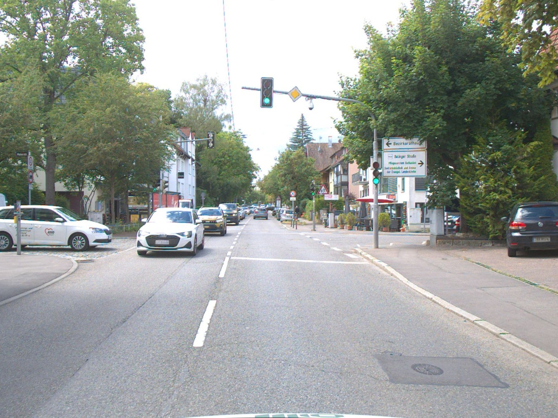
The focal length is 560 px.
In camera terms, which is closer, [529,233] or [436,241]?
[529,233]

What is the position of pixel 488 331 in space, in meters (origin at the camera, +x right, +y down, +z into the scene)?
(2.83, 1.58, 7.66)

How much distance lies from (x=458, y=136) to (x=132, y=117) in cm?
1909

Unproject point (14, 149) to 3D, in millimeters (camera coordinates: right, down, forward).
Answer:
(-11564, -2479, 24371)

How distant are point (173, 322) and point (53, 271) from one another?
6.63m

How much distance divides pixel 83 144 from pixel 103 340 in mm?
24127

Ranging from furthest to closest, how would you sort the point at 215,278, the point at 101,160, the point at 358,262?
the point at 101,160
the point at 358,262
the point at 215,278

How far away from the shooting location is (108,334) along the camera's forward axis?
22.5 feet

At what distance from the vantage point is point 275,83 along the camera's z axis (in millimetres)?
20521

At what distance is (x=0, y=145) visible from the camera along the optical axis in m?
23.9

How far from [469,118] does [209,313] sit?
19.1m

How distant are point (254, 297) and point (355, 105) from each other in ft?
45.8

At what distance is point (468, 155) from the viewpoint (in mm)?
21283

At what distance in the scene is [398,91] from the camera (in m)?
21.0

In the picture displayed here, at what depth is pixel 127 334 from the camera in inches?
272

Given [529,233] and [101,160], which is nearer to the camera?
[529,233]

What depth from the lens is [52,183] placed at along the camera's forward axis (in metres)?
36.3

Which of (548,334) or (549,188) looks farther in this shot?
(549,188)

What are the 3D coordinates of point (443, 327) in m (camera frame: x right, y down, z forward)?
(2.28, 1.56, 7.82)

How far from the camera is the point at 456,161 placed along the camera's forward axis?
69.8ft

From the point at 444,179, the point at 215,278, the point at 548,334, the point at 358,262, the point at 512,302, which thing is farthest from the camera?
the point at 444,179

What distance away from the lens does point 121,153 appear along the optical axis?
2760 centimetres

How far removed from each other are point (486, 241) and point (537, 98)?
5.06 metres
